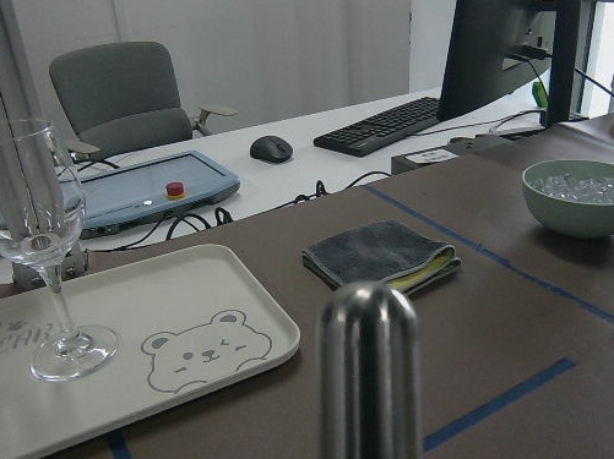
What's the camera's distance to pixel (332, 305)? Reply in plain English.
Maybe 11.7 centimetres.
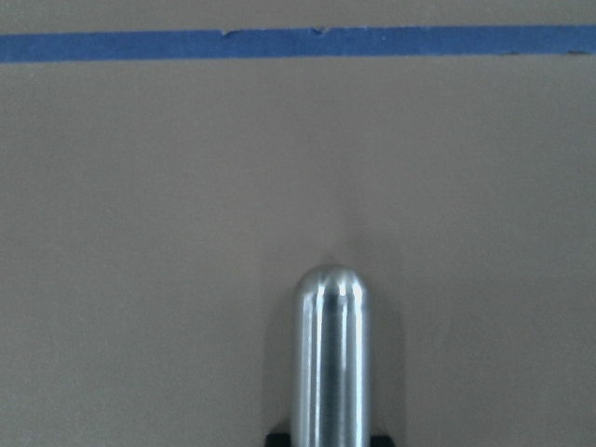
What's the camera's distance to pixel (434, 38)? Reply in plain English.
Maybe 14.7 centimetres.
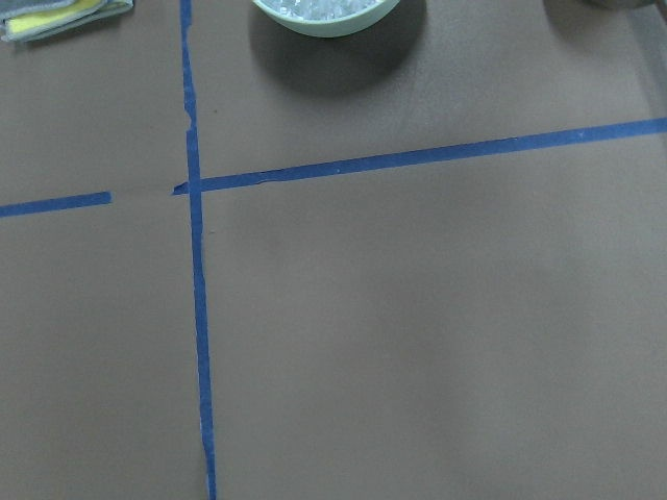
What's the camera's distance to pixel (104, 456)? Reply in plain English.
Maybe 37.1 centimetres.
